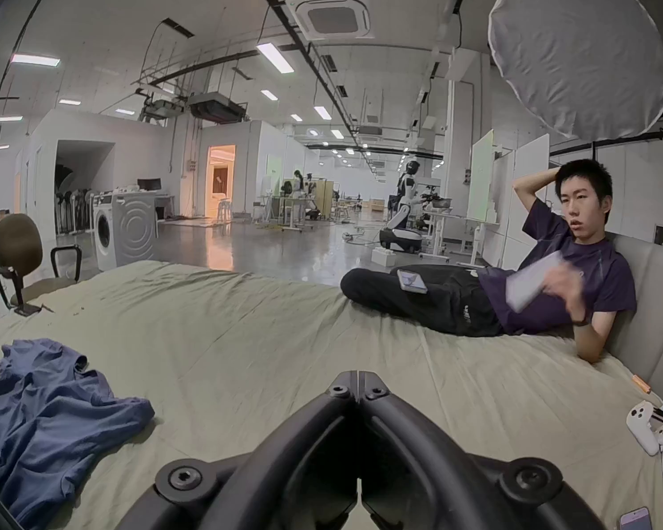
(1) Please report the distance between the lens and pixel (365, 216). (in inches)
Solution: about 243.6 in
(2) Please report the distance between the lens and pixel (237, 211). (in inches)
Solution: about 258.3 in
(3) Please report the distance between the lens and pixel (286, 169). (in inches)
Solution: about 256.1 in
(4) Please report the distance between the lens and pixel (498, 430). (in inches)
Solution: about 11.5 in
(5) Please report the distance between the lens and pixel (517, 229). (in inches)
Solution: about 100.3 in
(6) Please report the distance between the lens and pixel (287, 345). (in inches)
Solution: about 21.8 in
